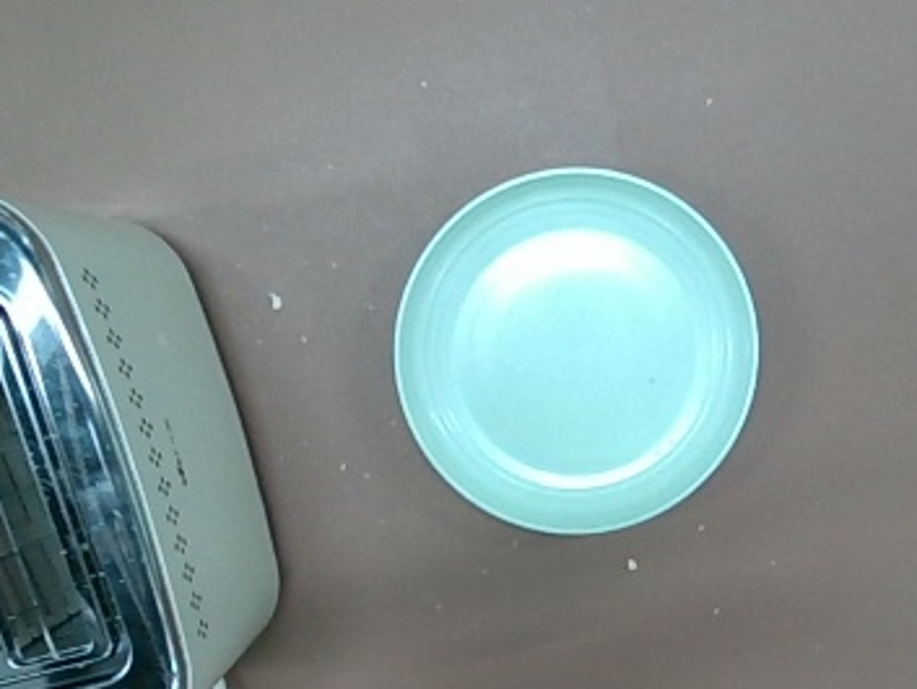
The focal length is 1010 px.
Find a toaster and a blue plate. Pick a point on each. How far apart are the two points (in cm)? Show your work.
Toaster: at (35, 349), depth ≈ 39.1 cm
Blue plate: at (575, 331), depth ≈ 56.1 cm
Gap in the image plane ≈ 22.0 cm
Depth gap = 56.1 − 39.1 = 17.0 cm
Total distance = √(gap in the image plane² + depth gap²) = √(22.0² + 17.0²) = 27.8 cm
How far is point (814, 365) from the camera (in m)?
0.573
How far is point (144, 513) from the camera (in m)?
0.412
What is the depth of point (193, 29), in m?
0.539
